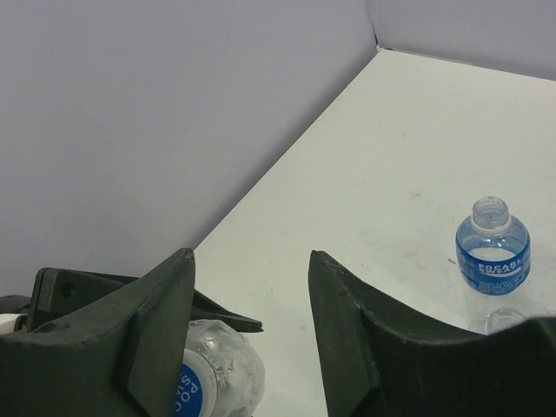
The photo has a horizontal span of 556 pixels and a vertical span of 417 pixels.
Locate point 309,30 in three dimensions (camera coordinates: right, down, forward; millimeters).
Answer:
(59, -331, 703)

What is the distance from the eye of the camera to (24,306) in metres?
0.258

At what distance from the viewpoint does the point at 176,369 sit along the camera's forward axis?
0.113 meters

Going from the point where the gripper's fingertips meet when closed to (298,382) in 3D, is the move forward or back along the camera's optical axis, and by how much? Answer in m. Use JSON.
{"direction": "forward", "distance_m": 0.378}

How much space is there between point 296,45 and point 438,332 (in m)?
0.709

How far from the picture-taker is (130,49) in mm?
515

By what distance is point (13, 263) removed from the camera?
0.537 metres

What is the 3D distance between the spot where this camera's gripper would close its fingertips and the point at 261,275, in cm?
50.8

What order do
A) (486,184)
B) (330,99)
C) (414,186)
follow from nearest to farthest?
(486,184) < (414,186) < (330,99)

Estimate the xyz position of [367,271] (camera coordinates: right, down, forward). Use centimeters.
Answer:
(13.3, 9.5, 57.5)

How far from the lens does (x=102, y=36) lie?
484mm

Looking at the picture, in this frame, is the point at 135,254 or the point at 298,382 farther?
the point at 135,254

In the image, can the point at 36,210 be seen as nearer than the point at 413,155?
Yes

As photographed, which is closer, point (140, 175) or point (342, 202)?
point (140, 175)

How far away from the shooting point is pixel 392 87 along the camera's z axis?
76.2 cm

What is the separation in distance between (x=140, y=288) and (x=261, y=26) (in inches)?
24.85

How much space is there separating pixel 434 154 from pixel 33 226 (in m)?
0.640

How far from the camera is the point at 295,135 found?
2.620ft

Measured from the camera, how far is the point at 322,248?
62.8 cm

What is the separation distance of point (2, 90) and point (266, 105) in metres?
0.421

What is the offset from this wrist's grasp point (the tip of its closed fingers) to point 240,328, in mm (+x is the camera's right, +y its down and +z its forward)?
(-12, 55, 79)

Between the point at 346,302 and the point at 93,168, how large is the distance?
55.5 cm

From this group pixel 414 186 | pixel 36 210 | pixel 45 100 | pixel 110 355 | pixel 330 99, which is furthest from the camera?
pixel 330 99

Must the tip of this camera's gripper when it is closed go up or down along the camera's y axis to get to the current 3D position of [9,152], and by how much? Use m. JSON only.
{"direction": "up", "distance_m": 0.092}

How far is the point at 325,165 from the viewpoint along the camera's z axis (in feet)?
2.374

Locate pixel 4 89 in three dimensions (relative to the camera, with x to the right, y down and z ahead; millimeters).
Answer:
(-336, -146, 441)

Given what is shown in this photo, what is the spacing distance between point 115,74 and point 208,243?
354 mm
